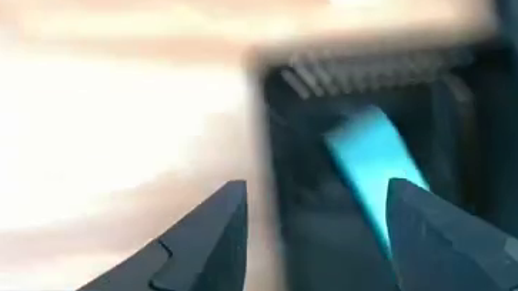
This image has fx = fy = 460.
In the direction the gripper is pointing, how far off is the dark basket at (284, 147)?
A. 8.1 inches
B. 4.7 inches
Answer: B. 4.7 inches
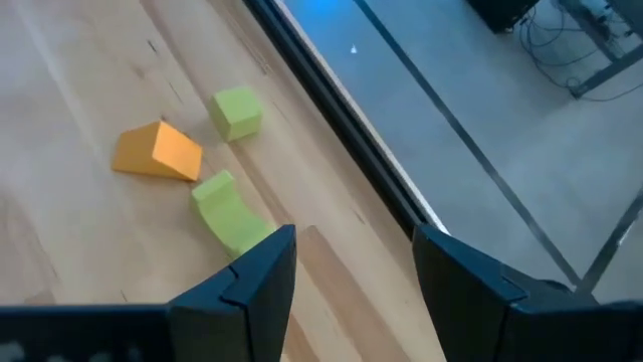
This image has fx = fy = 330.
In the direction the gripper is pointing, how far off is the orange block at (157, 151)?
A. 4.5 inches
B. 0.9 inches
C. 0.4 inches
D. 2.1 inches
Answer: A. 4.5 inches
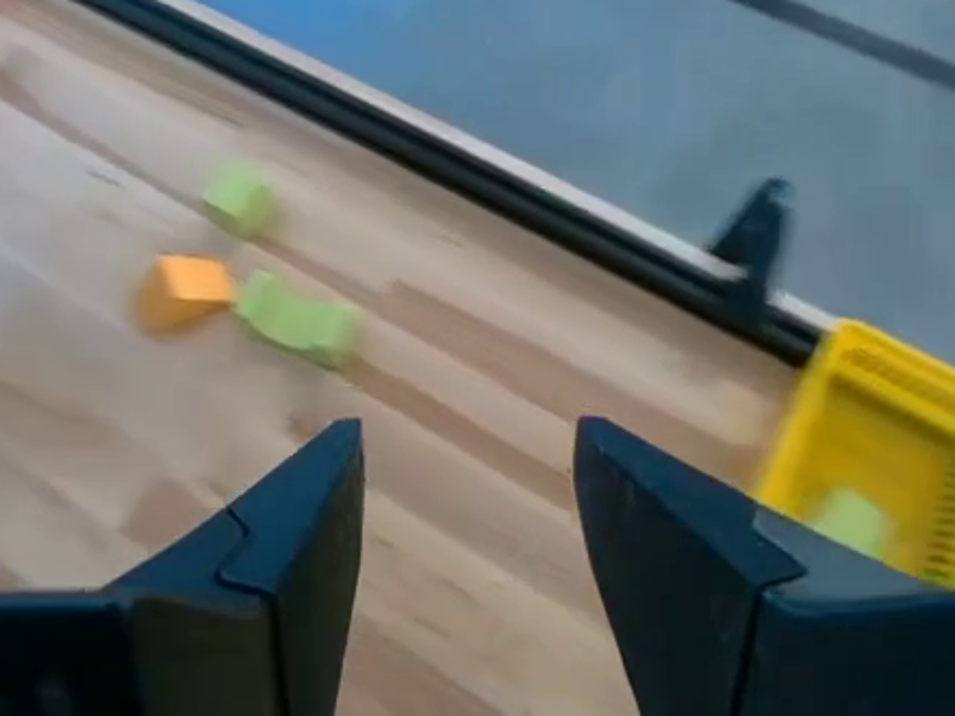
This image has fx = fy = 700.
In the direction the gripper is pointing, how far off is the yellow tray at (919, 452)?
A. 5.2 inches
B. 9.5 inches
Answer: B. 9.5 inches
